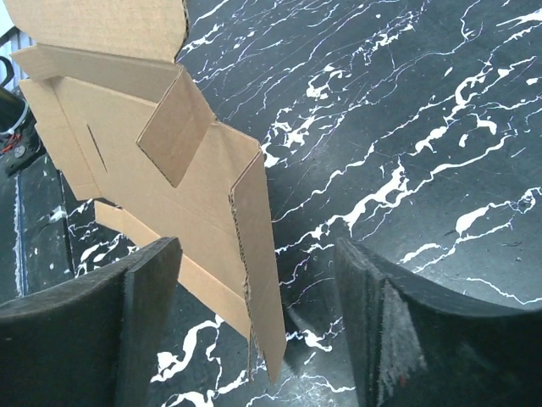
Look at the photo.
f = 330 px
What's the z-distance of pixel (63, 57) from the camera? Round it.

Roughly 0.23 m

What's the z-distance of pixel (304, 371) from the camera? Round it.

Roughly 0.23 m

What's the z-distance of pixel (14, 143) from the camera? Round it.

Roughly 0.50 m

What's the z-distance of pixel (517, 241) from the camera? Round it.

Roughly 0.22 m

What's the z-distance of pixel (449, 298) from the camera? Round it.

Roughly 0.08 m

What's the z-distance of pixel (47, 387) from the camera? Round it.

Roughly 0.06 m

